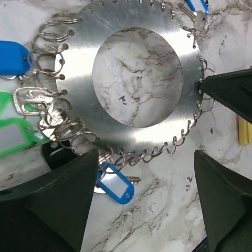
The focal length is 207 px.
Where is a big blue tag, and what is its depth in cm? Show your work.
Location: (4, 58)
Opposite edges: (6, 75), (10, 41)
Apparent size = √((10 − 6)² + (75 − 41)²) = 34 px
Real size ≈ 2.2 cm
Depth = focal length × real size ÷ apparent size = 207 × 2.2 ÷ 34 = 13.4 cm
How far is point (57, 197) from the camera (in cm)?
8.8
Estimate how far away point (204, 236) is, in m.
0.284
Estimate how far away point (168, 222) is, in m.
0.239
